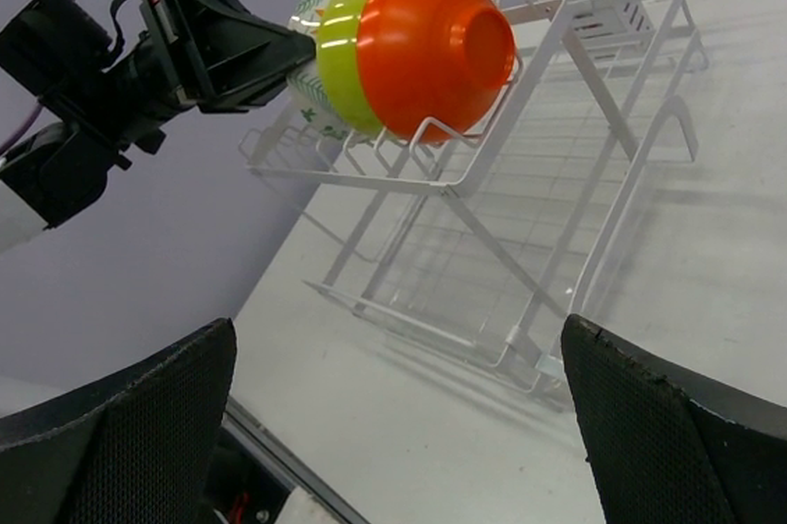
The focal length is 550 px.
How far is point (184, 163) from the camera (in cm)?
85.9
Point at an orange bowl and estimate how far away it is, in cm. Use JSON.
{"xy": [436, 42], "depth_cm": 30.9}
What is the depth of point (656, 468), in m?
0.092
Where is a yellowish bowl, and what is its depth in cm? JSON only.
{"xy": [336, 35], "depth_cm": 34.0}
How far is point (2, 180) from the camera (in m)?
0.408
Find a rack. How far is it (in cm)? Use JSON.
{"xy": [472, 282], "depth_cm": 61.1}
